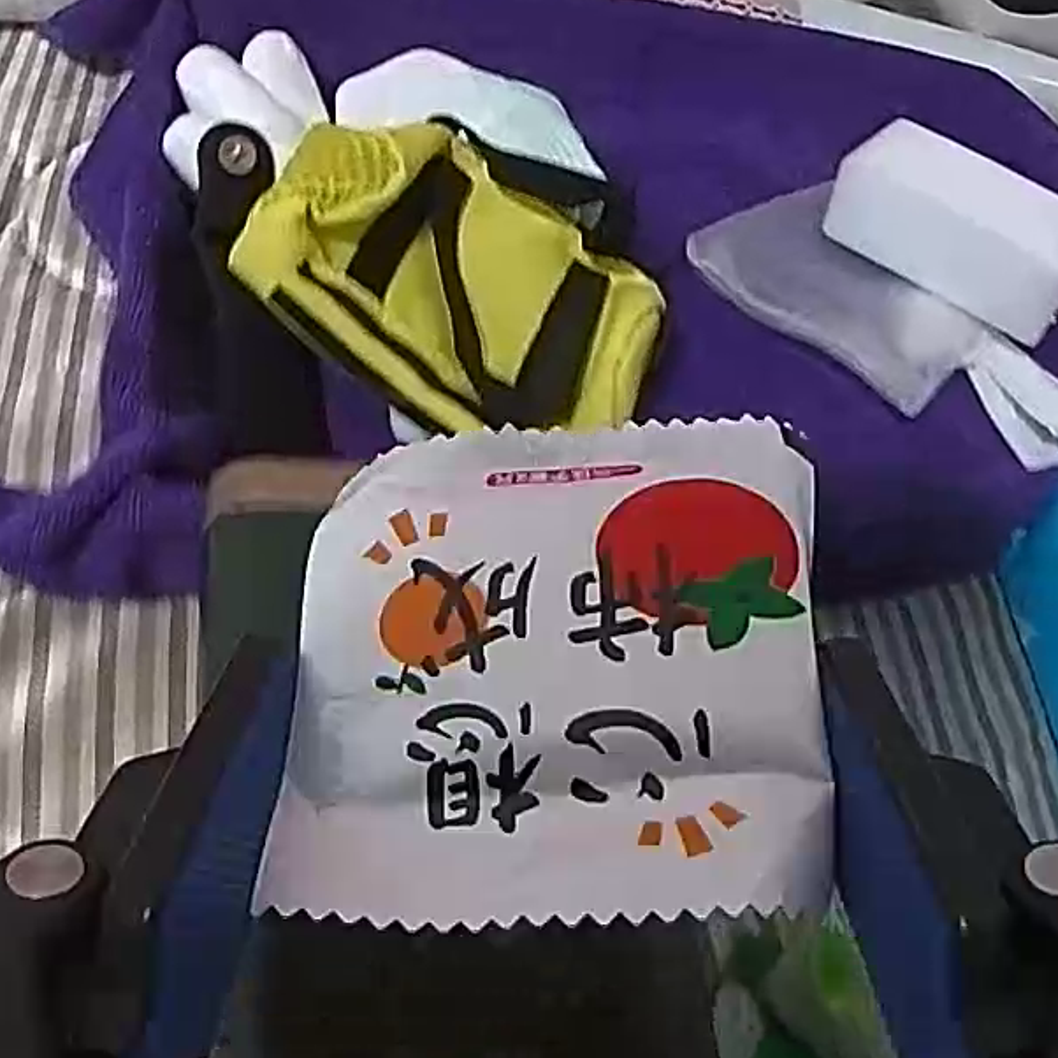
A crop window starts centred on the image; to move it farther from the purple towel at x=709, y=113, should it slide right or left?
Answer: left
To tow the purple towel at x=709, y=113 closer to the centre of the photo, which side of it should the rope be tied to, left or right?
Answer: left
